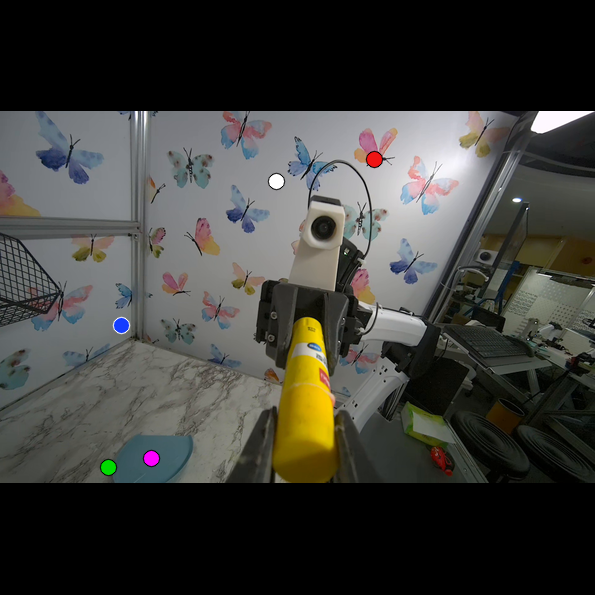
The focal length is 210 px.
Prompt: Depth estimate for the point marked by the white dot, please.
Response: 62.4 centimetres

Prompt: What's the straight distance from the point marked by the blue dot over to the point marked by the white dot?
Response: 71.2 centimetres

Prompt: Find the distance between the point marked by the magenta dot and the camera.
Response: 47.1 centimetres

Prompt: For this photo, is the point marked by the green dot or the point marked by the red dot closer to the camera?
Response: the point marked by the green dot

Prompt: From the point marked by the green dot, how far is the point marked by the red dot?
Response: 94.6 centimetres

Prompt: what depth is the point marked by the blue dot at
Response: 74.0 centimetres

